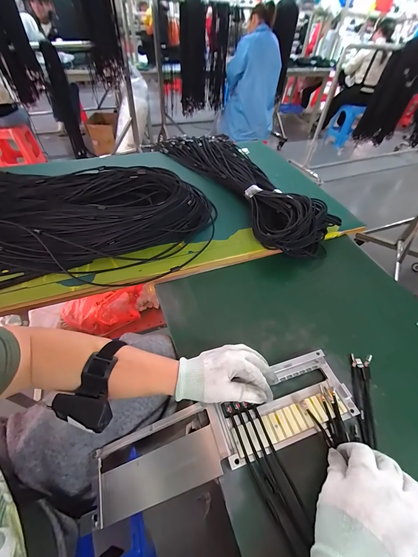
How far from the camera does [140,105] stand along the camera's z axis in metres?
1.868

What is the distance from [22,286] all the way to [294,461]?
21.04 inches

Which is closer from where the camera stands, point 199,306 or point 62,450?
point 62,450

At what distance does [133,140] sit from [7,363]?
218.8 cm

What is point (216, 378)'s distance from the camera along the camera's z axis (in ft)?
1.031

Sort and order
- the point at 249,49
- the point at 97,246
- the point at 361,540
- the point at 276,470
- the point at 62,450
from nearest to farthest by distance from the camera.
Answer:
1. the point at 361,540
2. the point at 276,470
3. the point at 62,450
4. the point at 97,246
5. the point at 249,49

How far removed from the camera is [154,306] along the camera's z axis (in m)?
0.857

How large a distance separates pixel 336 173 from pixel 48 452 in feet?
8.568

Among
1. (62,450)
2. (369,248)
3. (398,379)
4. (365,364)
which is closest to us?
(62,450)

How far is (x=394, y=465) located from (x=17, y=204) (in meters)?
0.792

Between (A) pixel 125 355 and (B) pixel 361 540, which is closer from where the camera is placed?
(B) pixel 361 540

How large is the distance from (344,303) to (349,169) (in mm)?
2154

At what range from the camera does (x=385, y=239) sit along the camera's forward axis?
5.194 feet

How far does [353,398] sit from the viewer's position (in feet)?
1.204

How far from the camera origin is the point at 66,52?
6.370 feet

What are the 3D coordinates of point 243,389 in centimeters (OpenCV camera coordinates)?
(4.6, 14.8, 32.2)

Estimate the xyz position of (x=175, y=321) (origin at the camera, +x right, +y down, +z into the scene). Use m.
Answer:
(-0.063, 0.080, 0.454)

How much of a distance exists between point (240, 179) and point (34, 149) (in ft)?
6.546

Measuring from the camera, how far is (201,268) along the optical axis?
0.525 m

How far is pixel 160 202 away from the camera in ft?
1.813

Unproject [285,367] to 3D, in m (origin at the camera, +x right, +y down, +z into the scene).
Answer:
(0.122, 0.142, 0.385)

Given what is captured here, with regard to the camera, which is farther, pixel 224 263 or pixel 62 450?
pixel 224 263

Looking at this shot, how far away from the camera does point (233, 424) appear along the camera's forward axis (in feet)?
1.105
